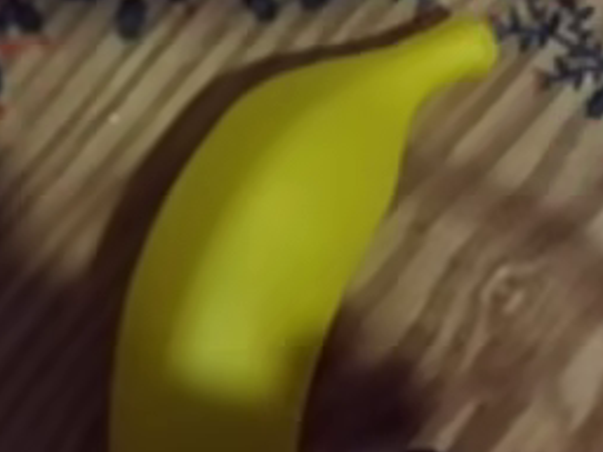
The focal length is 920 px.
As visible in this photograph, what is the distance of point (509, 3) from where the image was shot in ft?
0.666

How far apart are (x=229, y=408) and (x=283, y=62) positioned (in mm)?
74

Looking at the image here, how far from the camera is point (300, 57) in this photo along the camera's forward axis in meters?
0.195

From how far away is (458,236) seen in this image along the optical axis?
0.210 meters

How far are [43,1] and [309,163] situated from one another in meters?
0.065

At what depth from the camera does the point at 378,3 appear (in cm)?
19.7

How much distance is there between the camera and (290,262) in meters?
0.187

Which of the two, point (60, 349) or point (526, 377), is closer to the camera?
point (60, 349)

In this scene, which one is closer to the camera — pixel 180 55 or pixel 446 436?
pixel 180 55

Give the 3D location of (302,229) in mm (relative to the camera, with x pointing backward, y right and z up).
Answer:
(-187, 0, -1)

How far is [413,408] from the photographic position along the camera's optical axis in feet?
0.711

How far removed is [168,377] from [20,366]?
0.121 feet

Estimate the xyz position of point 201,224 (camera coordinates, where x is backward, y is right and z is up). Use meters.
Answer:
(-0.184, -0.020, 0.000)

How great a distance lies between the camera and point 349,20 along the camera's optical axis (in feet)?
0.642

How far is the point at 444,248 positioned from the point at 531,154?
30 mm

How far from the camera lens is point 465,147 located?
0.206m

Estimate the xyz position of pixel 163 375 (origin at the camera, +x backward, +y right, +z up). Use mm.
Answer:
(-184, -28, -31)

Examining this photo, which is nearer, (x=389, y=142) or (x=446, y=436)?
(x=389, y=142)

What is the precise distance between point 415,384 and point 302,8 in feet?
0.301

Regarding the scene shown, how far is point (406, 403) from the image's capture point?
0.216 meters

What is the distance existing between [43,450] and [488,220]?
116mm
